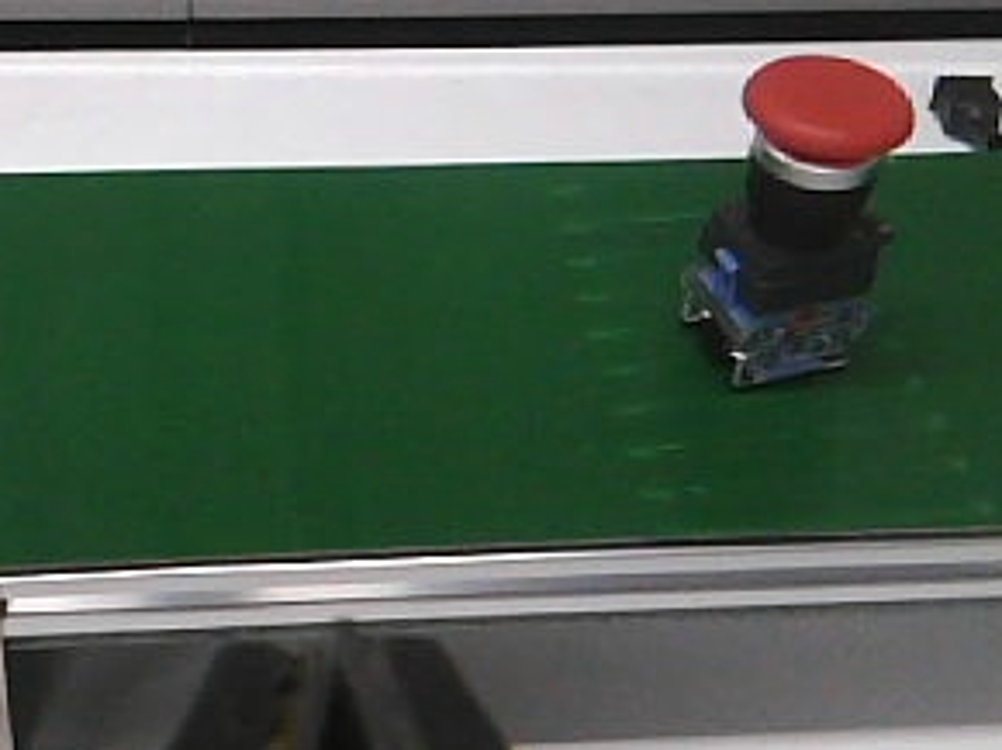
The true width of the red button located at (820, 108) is 0.036m.
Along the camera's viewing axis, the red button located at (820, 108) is 0.380m out.
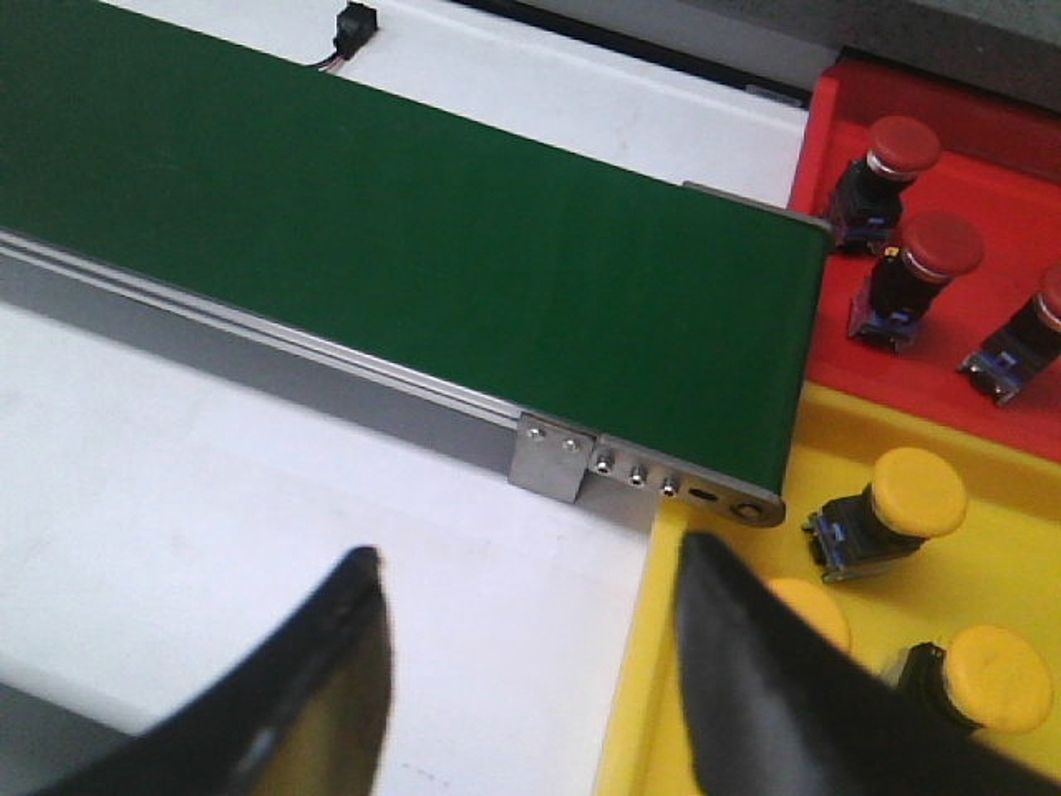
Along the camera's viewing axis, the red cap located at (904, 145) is 0.424m out.
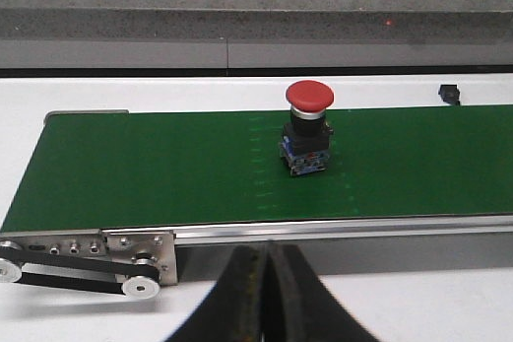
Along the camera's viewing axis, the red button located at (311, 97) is 0.374m out.
